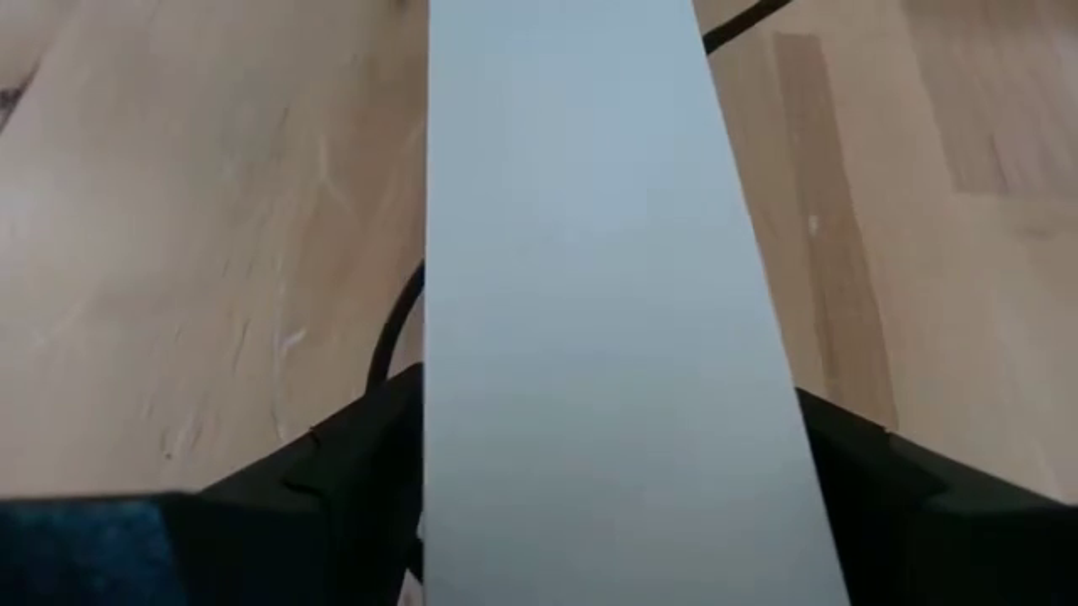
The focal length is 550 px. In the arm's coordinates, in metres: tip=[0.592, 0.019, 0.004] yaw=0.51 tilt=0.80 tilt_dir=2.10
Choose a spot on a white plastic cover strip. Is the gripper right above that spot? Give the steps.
White plastic cover strip: at (624, 490)
Spot straight below the gripper: (586, 397)
Offset right in the image ≈ 0.002 m
Offset up in the image ≈ -0.022 m
Image right, in the arm's axes = (cos(yaw), sin(yaw)) = (cos(0.51), sin(0.51)) = (0.873, 0.488)
Image up, in the arm's axes = (-sin(yaw), cos(yaw)) = (-0.488, 0.873)
Move = offset right · image right + offset up · image up = 0.002 · (0.873, 0.488) + (-0.022) · (-0.488, 0.873) = (0.012, -0.018) m
Target = tip + move = (0.592, 0.019) + (0.012, -0.018) = (0.604, 0.001) m
Distance to move = √(0.012² + (-0.018)²) = 0.022 m
Lined up (within 0.02 m)? 0.022 ≥ 0.02, so no
